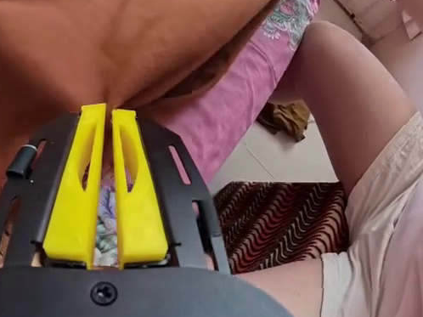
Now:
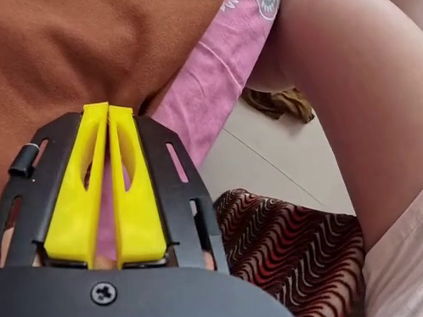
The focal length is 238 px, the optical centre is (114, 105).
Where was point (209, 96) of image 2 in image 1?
[262, 84]
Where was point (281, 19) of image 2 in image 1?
[299, 51]
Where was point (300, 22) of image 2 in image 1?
[312, 59]
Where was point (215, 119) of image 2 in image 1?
[262, 98]
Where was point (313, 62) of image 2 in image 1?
[315, 81]
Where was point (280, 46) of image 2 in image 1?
[295, 69]
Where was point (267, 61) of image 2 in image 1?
[284, 78]
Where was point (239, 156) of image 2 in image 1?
[242, 159]
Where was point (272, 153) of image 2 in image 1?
[267, 161]
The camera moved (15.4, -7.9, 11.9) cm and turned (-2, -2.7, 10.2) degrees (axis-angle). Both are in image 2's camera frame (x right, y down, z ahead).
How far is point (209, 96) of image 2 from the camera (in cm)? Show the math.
In image 1: (262, 84)
Lens distortion: too large to triangulate
Depth: about 20.2 cm
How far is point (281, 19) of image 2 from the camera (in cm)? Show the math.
In image 1: (299, 51)
Lens distortion: too large to triangulate
Depth: about 25.9 cm
